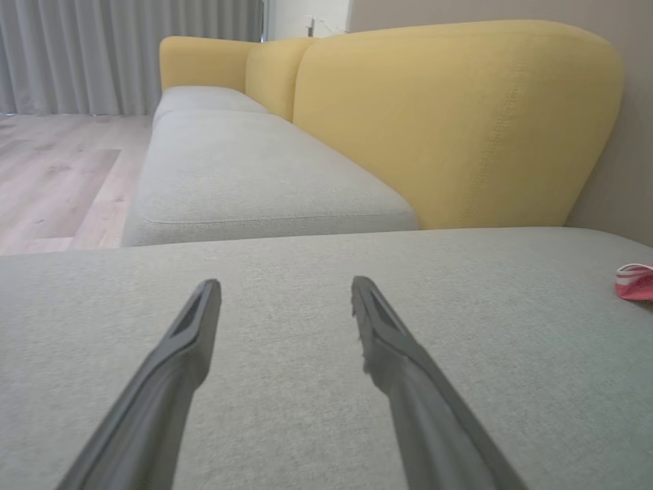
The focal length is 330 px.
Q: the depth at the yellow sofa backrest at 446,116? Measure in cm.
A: around 68.8 centimeters
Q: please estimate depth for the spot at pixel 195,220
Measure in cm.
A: around 52.3 centimeters
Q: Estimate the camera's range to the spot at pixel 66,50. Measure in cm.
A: around 270.2 centimeters
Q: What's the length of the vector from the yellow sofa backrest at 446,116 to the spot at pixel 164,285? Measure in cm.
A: around 62.1 centimeters
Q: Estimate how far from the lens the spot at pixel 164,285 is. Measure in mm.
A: around 296 millimeters
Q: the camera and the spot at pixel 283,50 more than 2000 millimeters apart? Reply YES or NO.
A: NO
